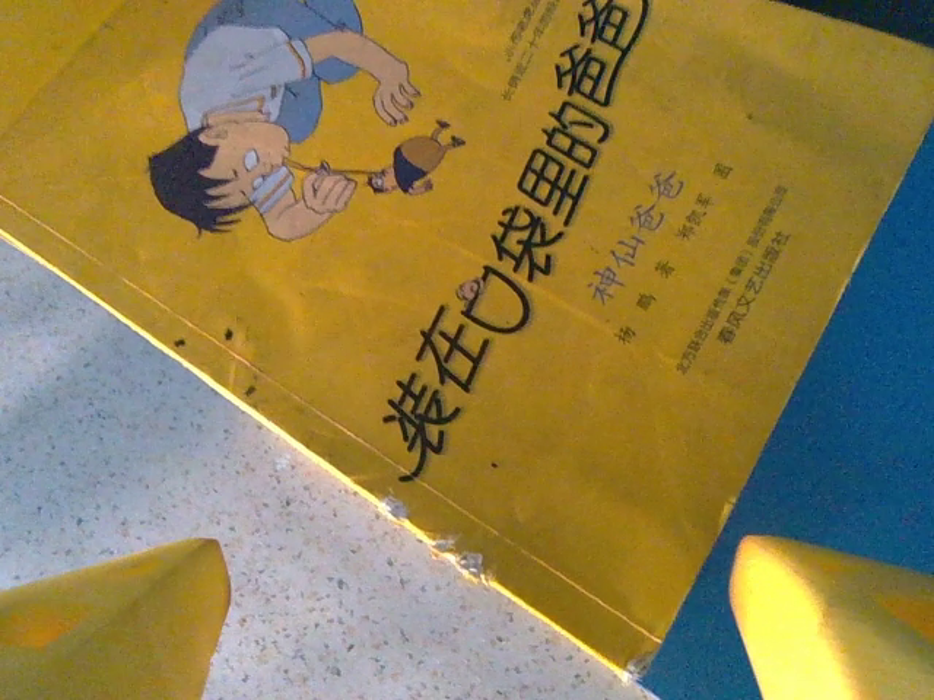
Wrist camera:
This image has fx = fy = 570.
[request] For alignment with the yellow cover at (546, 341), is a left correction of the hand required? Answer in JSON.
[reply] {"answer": false}
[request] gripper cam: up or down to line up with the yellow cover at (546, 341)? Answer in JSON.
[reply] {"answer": "up"}
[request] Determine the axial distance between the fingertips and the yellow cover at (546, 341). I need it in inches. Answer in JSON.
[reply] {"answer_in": 1.5}
